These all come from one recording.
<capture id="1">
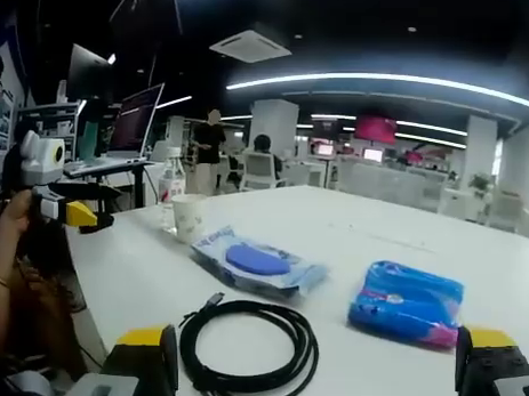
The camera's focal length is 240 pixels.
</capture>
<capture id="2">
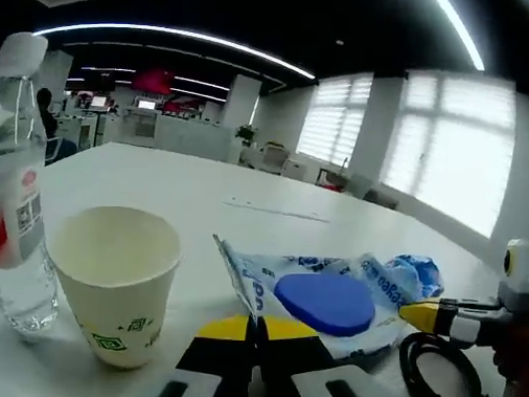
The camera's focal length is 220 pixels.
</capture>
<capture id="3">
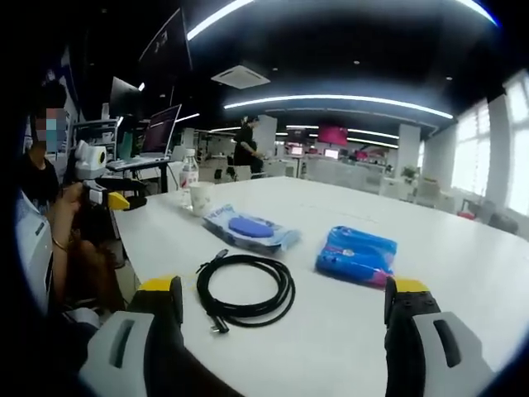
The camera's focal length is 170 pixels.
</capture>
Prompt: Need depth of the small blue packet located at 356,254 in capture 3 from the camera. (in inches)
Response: About 10.7 in.

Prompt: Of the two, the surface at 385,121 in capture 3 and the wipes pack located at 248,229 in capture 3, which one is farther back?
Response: It's the surface at 385,121 in capture 3.

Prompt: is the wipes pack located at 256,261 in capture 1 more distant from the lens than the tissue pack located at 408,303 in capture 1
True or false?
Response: true

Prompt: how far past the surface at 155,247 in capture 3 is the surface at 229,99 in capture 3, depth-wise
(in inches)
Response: It's 161.9 in farther away.

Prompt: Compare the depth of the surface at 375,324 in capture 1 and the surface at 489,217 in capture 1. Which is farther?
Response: The more distant is the surface at 489,217 in capture 1.

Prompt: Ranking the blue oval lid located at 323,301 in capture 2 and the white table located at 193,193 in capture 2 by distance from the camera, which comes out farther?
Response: It's the white table.

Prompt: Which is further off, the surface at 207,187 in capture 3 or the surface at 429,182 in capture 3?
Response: The surface at 429,182 in capture 3, by depth.

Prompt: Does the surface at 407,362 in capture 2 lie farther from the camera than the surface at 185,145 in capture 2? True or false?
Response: false

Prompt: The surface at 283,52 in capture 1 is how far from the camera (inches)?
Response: Maybe 131.5 in.

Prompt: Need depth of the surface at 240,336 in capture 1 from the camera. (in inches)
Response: About 8.7 in from the camera.

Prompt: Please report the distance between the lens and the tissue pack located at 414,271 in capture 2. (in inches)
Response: That's 10.0 in.

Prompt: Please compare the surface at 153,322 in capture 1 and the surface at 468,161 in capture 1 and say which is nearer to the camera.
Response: I'd say the surface at 153,322 in capture 1.

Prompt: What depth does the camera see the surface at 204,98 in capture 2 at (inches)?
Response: Its depth is about 208.5 in.

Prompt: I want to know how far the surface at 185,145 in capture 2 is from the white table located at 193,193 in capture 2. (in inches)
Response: Roughly 35.0 in in a straight line.

